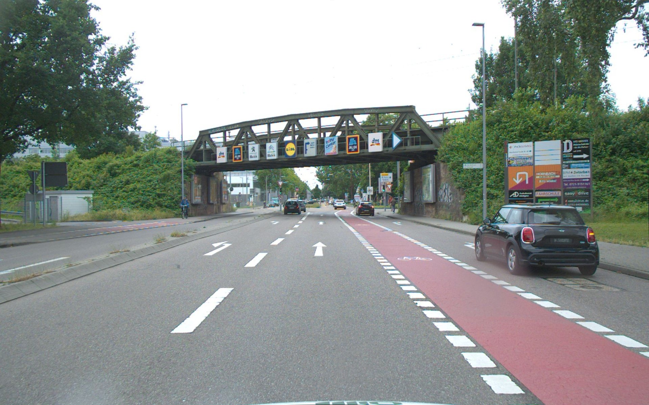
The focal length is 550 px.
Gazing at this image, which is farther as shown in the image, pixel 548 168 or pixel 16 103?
pixel 16 103

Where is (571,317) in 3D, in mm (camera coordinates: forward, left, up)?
(7067, -3127, -1463)

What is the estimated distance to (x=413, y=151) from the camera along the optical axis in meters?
43.6

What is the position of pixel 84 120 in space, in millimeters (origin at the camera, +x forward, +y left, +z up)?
(33645, 15113, 4652)

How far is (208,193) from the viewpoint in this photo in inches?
2474

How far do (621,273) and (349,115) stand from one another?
3620 cm

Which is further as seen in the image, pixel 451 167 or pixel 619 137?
pixel 451 167

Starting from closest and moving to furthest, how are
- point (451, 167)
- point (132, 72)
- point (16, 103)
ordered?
1. point (16, 103)
2. point (132, 72)
3. point (451, 167)

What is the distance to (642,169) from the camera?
95.8 feet

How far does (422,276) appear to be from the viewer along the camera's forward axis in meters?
10.7

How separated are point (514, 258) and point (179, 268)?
7.11 meters

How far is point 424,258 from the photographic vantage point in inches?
558

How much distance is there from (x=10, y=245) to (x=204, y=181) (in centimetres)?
4041

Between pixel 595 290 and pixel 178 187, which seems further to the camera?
pixel 178 187

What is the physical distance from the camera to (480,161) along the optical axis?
35437 mm

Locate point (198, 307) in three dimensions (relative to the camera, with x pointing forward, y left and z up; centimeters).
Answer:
(763, 183, -145)

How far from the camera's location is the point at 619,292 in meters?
8.98

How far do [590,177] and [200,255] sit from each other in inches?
754

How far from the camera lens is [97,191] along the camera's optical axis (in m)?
55.2

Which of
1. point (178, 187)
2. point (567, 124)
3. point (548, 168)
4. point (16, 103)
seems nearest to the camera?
point (548, 168)

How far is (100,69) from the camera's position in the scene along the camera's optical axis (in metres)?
31.3

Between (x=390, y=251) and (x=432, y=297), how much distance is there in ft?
23.9

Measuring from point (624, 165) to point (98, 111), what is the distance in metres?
28.4
